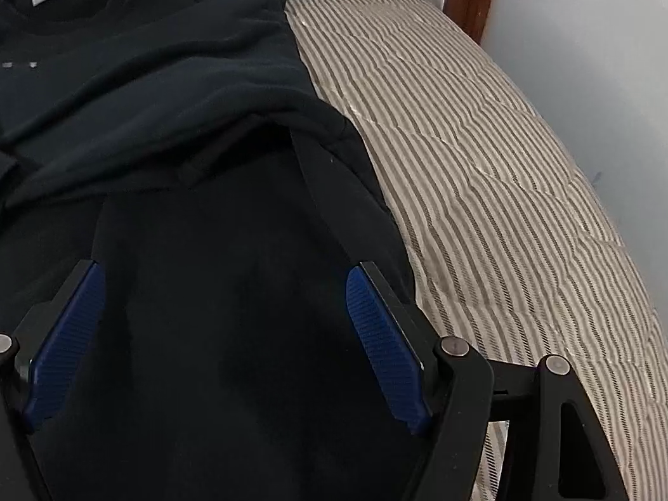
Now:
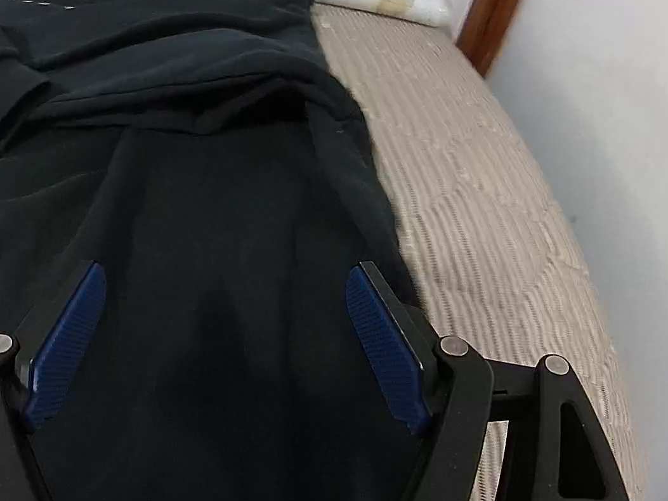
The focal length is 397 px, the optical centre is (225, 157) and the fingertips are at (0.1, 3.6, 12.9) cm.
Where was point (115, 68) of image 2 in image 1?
[85, 132]
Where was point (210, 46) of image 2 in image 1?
[179, 88]
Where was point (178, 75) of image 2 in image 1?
[149, 131]
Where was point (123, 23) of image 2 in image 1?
[89, 72]
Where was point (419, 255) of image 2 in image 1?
[438, 274]
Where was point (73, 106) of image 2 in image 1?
[49, 185]
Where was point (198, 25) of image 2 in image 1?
[166, 59]
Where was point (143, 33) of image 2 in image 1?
[110, 82]
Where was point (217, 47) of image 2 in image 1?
[186, 88]
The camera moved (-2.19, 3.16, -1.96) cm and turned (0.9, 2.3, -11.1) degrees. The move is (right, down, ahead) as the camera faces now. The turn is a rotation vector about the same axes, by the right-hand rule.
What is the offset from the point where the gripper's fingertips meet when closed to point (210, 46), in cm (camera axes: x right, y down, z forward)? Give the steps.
Same point in image 1: (179, 88)
Lens distortion: small
Without the rotation = (179, 88) rotated by (-0.9, -2.3, 11.1) degrees = (177, 85)
Parallax in y = 85 - 46 = 39 px
Pixels from centre = 85 - 157 = -72 px
Depth = (focal length × move down - pixels from centre × move ahead) / parallax = (397 × 3.16 - (-72) × (-1.96)) / 39 = (1254.52 - 141.12) / 39 = 1113.4 / 39 = 28.5 cm
Right of the camera ≈ -1.1 cm
Down from the camera ≈ -8.2 cm
From the fingertips = (right, down, depth) - fingertips = (-1.1, -8.2, 28.5) - (0.1, 3.6, 12.9) = (-1.2, -11.8, 15.6) cm
Between the fingers? no
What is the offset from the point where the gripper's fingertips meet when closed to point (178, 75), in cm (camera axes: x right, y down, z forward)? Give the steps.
Same point in image 1: (149, 131)
Lens distortion: small
Without the rotation = (149, 131) rotated by (-0.9, -2.3, 11.1) degrees = (138, 121)
Parallax in y = 121 - 75 = 46 px
Pixels from centre = 121 - 157 = -36 px
Depth = (focal length × move down - pixels from centre × move ahead) / parallax = (397 × 3.16 - (-36) × (-1.96)) / 46 = (1254.52 - 70.56) / 46 = 1183.96 / 46 = 25.7 cm
Right of the camera = (x - centre x) × depth / focal length = (178 - 225) × 25.7 / 397 = -3.0 cm
Down from the camera = (y - centre y) × depth / focal length = (75 - 157) × 25.7 / 397 = -5.3 cm
From the fingertips = (right, down, depth) - fingertips = (-3.0, -5.3, 25.7) - (0.1, 3.6, 12.9) = (-3.1, -8.9, 12.8) cm
Between the fingers? no
